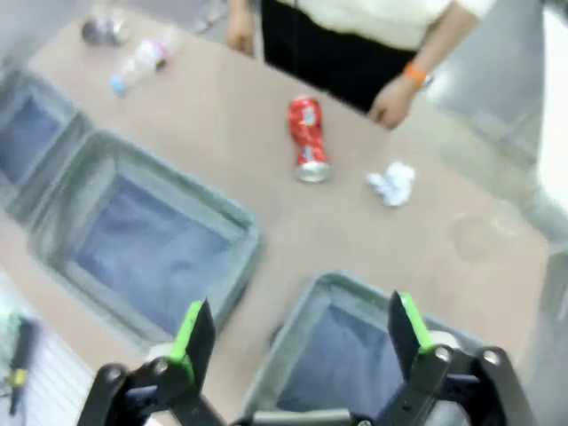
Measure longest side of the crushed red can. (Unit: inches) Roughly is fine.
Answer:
Roughly 5 in
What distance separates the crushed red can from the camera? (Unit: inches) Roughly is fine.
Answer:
Roughly 19 in
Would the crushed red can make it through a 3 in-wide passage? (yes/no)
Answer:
Yes
